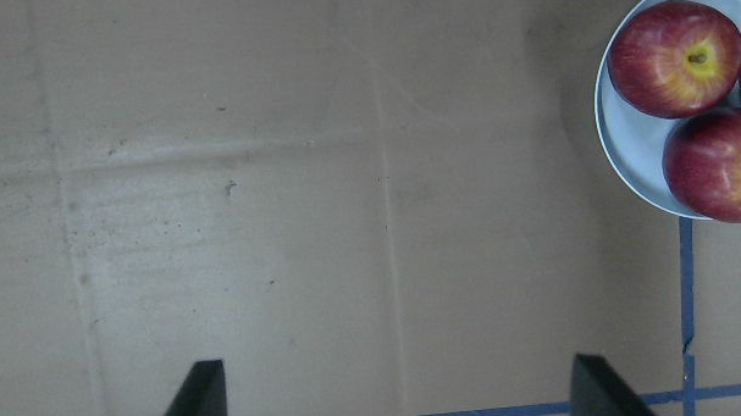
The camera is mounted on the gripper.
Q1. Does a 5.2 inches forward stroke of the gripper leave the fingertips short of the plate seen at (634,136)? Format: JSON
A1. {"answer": true}

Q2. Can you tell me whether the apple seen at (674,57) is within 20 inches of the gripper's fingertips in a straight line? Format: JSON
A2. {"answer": true}

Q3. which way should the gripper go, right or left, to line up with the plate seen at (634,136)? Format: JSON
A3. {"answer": "right"}

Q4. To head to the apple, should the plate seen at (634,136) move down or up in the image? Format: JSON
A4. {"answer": "up"}

